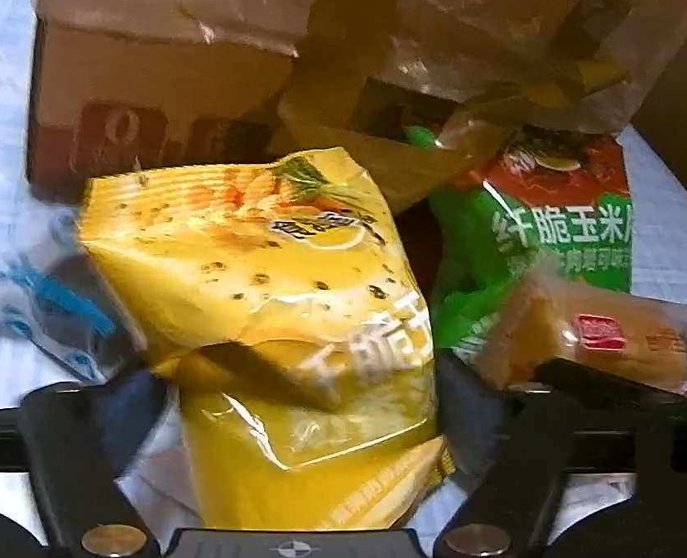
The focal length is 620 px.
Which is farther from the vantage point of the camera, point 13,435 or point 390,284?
point 390,284

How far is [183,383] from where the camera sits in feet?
0.409

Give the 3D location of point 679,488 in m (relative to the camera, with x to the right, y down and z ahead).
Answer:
(0.043, 0.028, 0.068)

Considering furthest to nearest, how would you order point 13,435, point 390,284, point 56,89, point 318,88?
point 318,88 > point 56,89 > point 390,284 > point 13,435

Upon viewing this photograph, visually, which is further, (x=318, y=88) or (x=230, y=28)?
(x=318, y=88)

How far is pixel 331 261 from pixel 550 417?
5.9 cm

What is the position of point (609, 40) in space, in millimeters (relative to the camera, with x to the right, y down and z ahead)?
(123, -104, 246)

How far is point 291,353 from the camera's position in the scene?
0.388 feet

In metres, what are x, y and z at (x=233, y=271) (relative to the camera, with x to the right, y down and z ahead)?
(-0.022, -0.001, 0.123)

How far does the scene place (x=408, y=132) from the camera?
0.236 metres

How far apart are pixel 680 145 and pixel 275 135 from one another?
2.117 feet

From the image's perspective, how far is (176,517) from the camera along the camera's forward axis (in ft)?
0.580

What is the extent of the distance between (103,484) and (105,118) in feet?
0.577

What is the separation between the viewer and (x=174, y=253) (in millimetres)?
122

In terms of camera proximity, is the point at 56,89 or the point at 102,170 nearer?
the point at 56,89

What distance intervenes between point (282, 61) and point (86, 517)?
18.5 cm

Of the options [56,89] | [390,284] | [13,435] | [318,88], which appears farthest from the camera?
[318,88]

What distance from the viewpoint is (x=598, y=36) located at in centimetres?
24.2

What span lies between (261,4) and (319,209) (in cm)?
9.4

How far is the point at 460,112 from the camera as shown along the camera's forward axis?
0.791ft

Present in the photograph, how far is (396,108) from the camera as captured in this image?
0.232 meters

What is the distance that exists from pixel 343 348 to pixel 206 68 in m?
0.135

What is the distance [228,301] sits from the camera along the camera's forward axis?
0.118 meters
